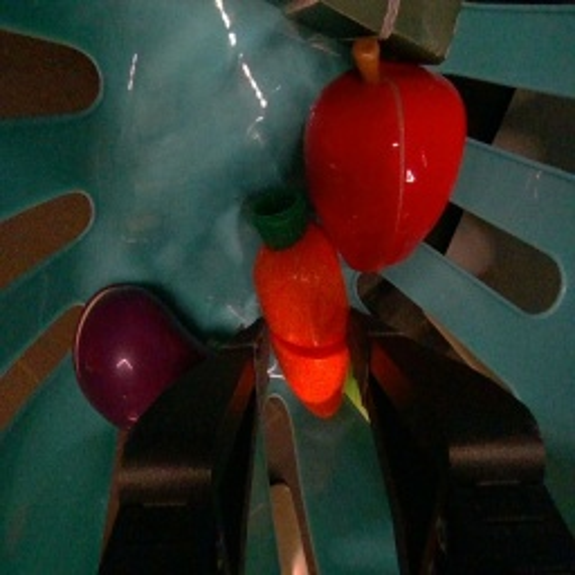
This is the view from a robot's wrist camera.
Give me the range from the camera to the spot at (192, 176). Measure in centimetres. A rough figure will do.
14 cm
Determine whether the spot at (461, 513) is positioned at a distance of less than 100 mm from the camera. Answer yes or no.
yes
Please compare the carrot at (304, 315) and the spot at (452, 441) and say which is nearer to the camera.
the spot at (452, 441)
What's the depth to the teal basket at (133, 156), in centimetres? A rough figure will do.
13 cm
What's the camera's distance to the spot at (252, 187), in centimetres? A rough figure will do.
14 cm
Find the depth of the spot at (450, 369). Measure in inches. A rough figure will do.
4 in
